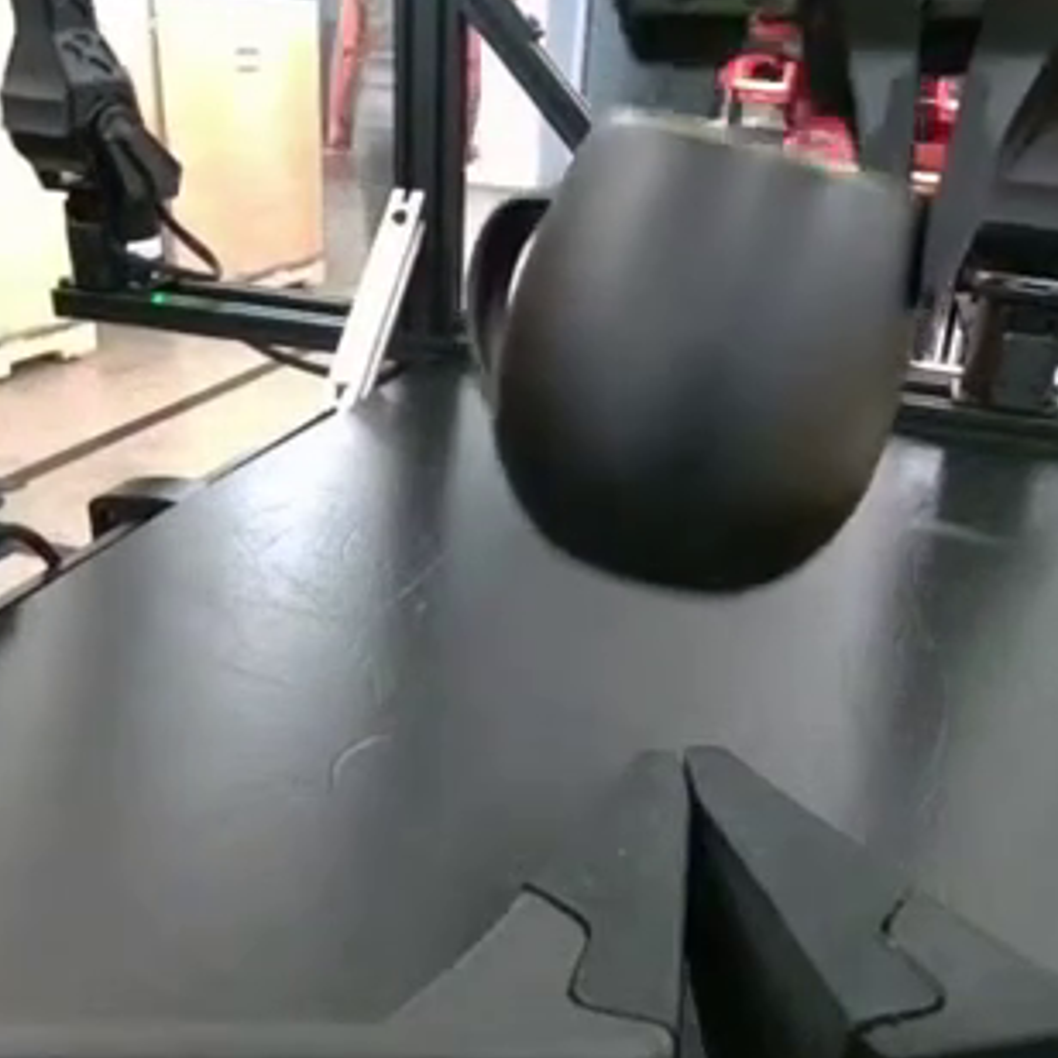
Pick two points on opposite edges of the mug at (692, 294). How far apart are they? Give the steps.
True size: about 9.5 cm
Endpoints: (623, 575), (731, 142)
Size in pixels = sqrt((731 - 623)^2 + (575 - 142)^2) = 446 px
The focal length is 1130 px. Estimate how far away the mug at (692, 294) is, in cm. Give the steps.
Depth = focal length * true size / size in pixels = 1130 * 9.5 / 446 = 24.1 cm
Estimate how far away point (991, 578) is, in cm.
45.6
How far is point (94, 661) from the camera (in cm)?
36.3
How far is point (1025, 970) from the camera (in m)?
0.06
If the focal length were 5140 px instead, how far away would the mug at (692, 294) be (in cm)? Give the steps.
Depth = focal length * true size / size in pixels = 5140 * 9.5 / 446 = 109.5 cm
